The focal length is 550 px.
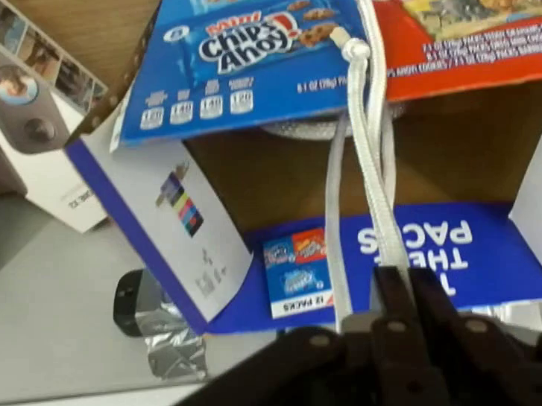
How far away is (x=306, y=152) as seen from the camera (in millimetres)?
460

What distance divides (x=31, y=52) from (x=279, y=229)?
23.6 cm

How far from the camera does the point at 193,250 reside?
0.323 m

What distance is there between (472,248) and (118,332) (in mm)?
282

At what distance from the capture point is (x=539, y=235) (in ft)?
1.066

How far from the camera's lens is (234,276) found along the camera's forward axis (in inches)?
14.09

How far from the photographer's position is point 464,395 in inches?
4.66

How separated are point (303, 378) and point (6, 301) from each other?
1.484 feet

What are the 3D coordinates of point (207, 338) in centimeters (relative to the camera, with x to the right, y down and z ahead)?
(-4.8, 10.3, 41.4)

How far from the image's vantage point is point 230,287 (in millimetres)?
355

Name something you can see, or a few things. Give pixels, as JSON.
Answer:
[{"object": "ropes", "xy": [376, 180]}, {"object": "white braided cord", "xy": [310, 129]}]

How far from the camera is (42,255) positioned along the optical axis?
1.714 feet

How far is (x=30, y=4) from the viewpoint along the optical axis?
0.444m

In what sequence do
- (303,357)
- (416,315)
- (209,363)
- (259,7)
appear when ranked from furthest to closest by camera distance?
(209,363) → (259,7) → (416,315) → (303,357)

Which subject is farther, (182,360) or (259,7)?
(182,360)

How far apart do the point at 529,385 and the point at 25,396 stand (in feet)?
1.363

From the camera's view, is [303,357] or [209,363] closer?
[303,357]

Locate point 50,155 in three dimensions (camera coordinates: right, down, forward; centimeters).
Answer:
(-18.4, -3.9, 47.2)
